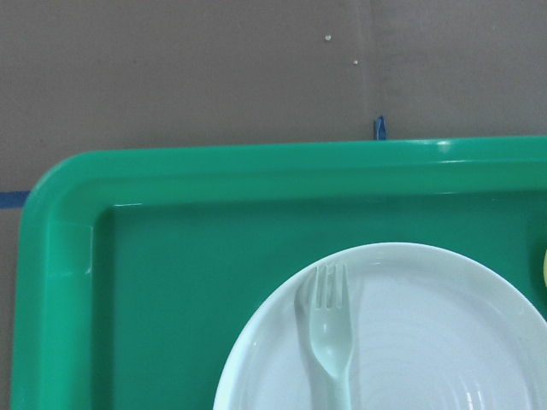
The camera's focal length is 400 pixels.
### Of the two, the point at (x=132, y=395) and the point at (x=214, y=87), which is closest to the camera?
The point at (x=132, y=395)

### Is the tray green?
Yes, the tray is green.

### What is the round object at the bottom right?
It is a white plate.

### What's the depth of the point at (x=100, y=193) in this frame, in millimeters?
205 millimetres

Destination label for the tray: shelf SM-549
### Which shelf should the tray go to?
Shelf SM-549

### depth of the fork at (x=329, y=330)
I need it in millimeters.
207 millimetres

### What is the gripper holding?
No gripper is visible in the photo, so nothing is seen being held.

